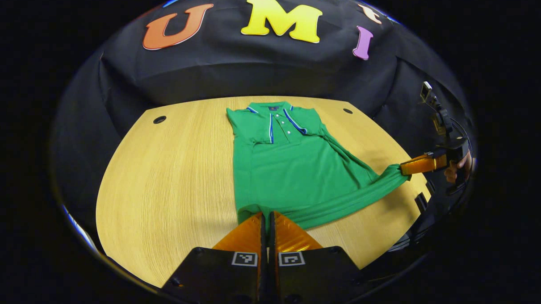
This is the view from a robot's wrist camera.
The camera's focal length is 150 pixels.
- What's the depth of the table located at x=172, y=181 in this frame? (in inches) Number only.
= 8.7
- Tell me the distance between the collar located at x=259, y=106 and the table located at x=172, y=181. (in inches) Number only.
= 15.6
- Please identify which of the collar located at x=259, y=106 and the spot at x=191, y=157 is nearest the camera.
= spot at x=191, y=157
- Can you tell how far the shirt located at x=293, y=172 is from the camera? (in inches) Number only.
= 10.8
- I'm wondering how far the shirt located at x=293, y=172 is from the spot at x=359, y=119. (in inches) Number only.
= 20.3
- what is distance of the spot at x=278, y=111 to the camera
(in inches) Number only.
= 18.7
